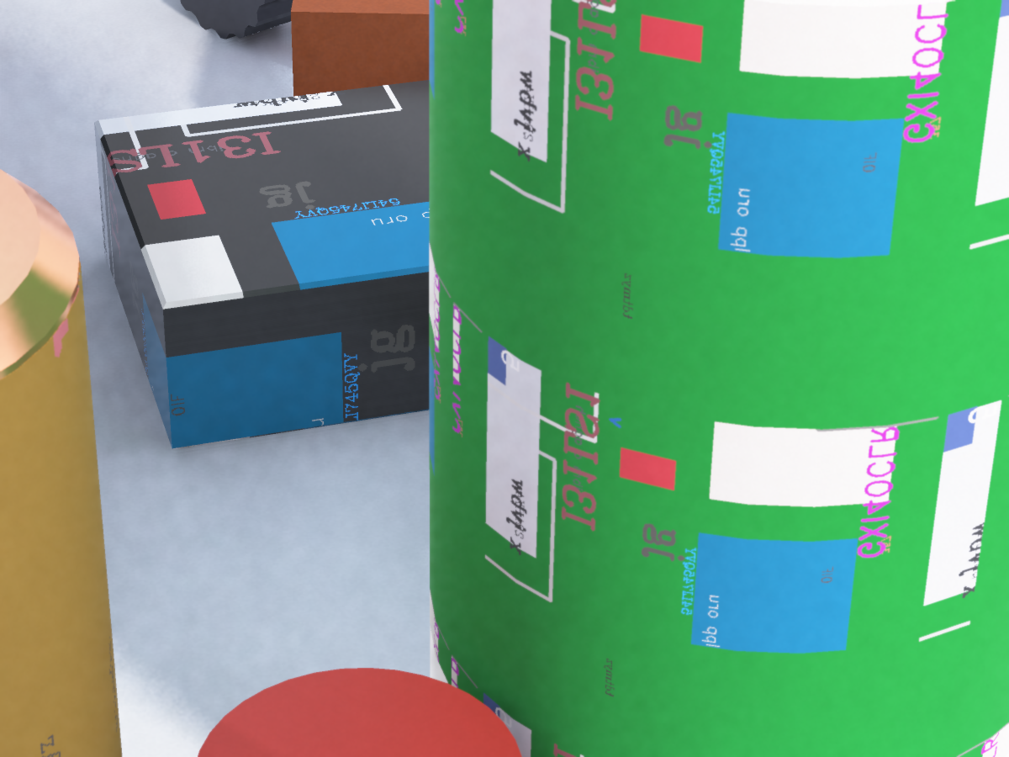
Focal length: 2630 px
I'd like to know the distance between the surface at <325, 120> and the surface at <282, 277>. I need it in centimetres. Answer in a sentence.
The distance from the surface at <325, 120> to the surface at <282, 277> is 6.0 cm.
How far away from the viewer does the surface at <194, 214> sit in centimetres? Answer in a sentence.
Seen from the camera, the surface at <194, 214> lies at a depth of 48.4 cm.
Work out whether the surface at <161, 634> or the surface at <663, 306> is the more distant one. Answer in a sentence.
Looking at the surface at <161, 634> and the surface at <663, 306>, the one further back is the surface at <161, 634>.
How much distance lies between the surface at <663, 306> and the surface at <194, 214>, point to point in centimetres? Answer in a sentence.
distance from the surface at <663, 306> to the surface at <194, 214> is roughly 20.3 cm
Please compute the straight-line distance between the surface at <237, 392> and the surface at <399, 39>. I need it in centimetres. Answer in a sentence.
The distance separating the surface at <237, 392> and the surface at <399, 39> is roughly 10.3 cm.
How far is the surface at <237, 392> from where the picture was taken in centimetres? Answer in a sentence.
The z-distance from the camera to the surface at <237, 392> is 47.1 cm.
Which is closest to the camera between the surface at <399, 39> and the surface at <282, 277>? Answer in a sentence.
In the comparison between the surface at <399, 39> and the surface at <282, 277>, the closer to the camera is the surface at <282, 277>.
